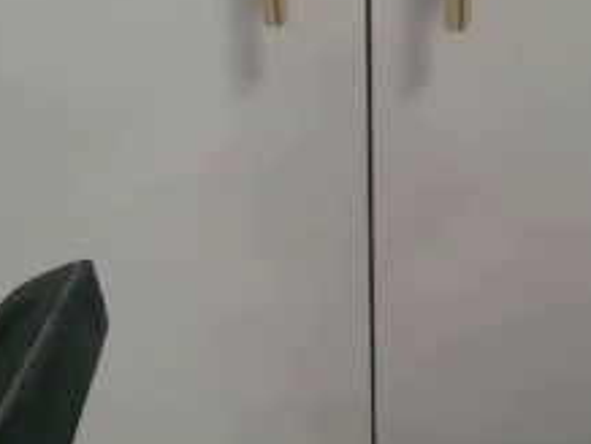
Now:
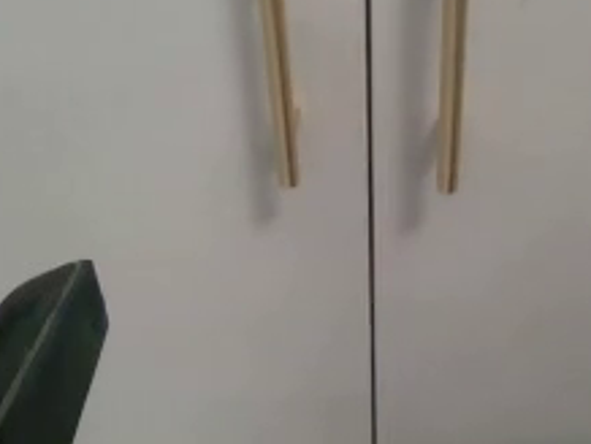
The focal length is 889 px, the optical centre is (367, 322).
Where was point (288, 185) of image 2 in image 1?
[272, 27]
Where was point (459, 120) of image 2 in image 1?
out of view
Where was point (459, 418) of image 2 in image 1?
[466, 324]
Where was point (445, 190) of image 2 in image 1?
[452, 31]
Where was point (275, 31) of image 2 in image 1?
out of view
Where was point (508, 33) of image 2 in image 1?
out of view
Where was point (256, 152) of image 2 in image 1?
out of view
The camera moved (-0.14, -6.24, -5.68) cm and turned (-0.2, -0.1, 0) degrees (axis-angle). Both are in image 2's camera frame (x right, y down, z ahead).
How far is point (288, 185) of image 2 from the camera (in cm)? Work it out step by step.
Same point in image 1: (272, 27)
Lens distortion: small
Without the rotation = (272, 27) rotated by (0.2, 0.1, 0) degrees = (273, 24)
Parallax in y = 24 − 185 = -161 px
Pixels from centre = 24 − 322 = -298 px
Depth = (focal length × move down − pixels from centre × move ahead) / parallax = (889 × (-6.24) − (-298) × (-5.68)) / (-161) = (-5547.36 − 1692.64) / (-161) = -7240 / (-161) = 45.0 cm
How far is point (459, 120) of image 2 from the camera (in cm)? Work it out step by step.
Same point in image 1: out of view, so can't triangulate
Depth ≈ 40.9 cm
